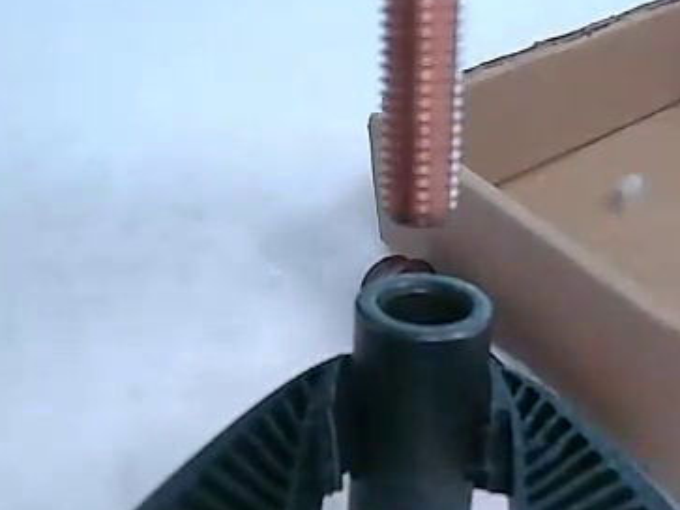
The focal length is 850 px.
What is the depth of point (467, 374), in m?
0.12
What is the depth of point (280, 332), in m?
0.23
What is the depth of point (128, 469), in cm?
20.0
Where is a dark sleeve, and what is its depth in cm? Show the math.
Location: (418, 426)
Opposite edges: (348, 405), (492, 411)
Size in the image = sqrt((492 - 348)^2 + (411 - 405)^2) = 144 px
Actual size: about 2.1 cm
Distance from the camera = focal length * actual size / size in the image = 850 * 2.1 / 144 = 12.4 cm
